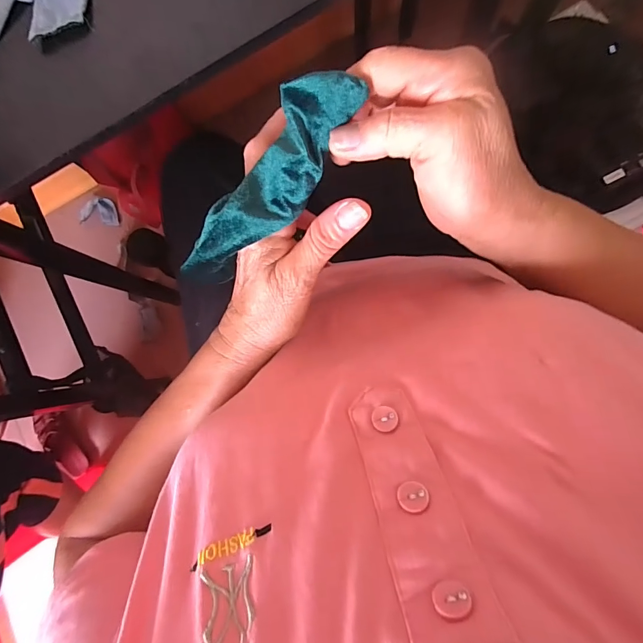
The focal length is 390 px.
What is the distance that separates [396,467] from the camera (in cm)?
17.6

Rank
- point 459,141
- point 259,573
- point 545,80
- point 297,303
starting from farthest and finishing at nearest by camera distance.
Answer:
point 545,80 > point 297,303 > point 459,141 > point 259,573

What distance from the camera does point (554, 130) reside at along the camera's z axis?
1.791 feet

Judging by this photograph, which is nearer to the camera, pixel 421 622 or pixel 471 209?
pixel 421 622

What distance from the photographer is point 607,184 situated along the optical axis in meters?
0.54

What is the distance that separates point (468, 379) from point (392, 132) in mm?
128

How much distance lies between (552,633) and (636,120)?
639 mm

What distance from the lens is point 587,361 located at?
187 mm

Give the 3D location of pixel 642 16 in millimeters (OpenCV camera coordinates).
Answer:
(675, -648, 873)

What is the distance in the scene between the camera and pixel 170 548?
19.2 cm

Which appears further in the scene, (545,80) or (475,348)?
(545,80)

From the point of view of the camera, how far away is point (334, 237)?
22.8 cm

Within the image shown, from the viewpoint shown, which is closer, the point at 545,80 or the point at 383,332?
the point at 383,332

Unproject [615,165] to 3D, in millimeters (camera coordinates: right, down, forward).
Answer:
(377, -202, 530)

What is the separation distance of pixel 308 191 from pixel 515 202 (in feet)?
0.37

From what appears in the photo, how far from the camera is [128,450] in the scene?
0.30m

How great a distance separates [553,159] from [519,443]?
1.713 feet

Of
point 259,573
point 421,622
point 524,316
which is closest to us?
point 421,622

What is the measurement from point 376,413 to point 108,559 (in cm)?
20.0

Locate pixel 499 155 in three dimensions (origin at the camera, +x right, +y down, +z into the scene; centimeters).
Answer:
(8.6, -8.1, 19.7)

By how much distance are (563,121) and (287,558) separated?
2.046ft

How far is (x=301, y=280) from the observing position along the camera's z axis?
0.24 metres

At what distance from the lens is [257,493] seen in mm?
188
